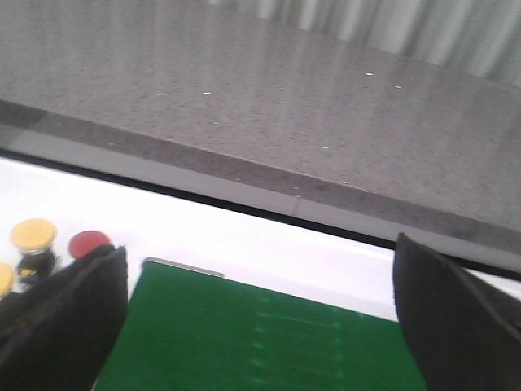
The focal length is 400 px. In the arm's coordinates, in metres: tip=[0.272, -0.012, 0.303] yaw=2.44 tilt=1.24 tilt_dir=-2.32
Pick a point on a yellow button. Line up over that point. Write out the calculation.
Yellow button: pixel (35, 234)
Going straight down, the gripper lands: below the image
Gap right in the image ~ -0.171 m
Gap up in the image ~ 0.191 m
Image right, in the arm's axes = (cos(yaw), sin(yaw)) = (cos(2.44), sin(2.44)) = (-0.764, 0.645)
Image up, in the arm's axes = (-sin(yaw), cos(yaw)) = (-0.645, -0.764)
Move = gap right * image right + gap up * image up = -0.171 * (-0.764, 0.645) + 0.191 * (-0.645, -0.764) = (0.007, -0.256) m
Target = tip + move = (0.272, -0.012) + (0.007, -0.256) = (0.279, -0.268) m
Distance to move = sqrt(0.007**2 + (-0.256)**2) = 0.256 m
Lined up to begin with (within 0.02 m)? 0.256 >= 0.02, so no
